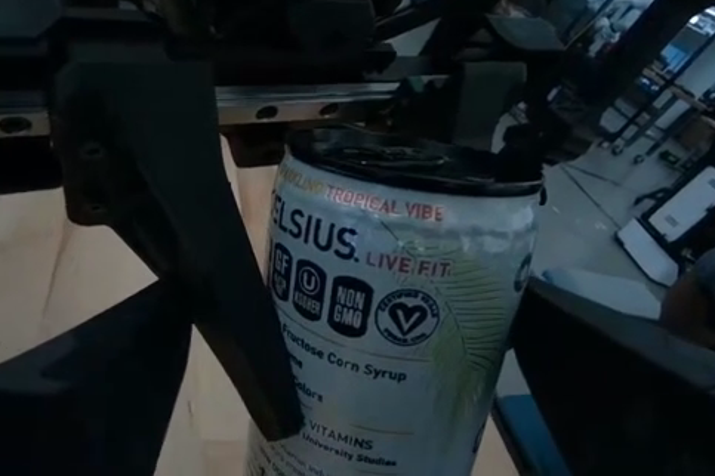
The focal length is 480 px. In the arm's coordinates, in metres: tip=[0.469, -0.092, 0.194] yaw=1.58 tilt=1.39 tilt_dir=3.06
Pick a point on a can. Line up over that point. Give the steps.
Can: pixel (395, 314)
Spot straight below the gripper: (361, 299)
Error right in the image ≈ -0.003 m
Error up in the image ≈ -0.020 m
Image right, in the arm's axes = (cos(yaw), sin(yaw)) = (cos(1.58), sin(1.58)) = (-0.009, 1.000)
Image up, in the arm's axes = (-sin(yaw), cos(yaw)) = (-1.000, -0.009)
Move = error right × image right + error up × image up = -0.003 × (-0.009, 1.000) + (-0.020) × (-1.000, -0.009) = (0.020, -0.003) m
New position = tip + move = (0.469, -0.092) + (0.020, -0.003) = (0.489, -0.095) m
Length of the move = √(0.020² + (-0.003)²) = 0.02022 m
Lined up to begin with (within 0.02 m)? 0.02022 ≥ 0.02, so no
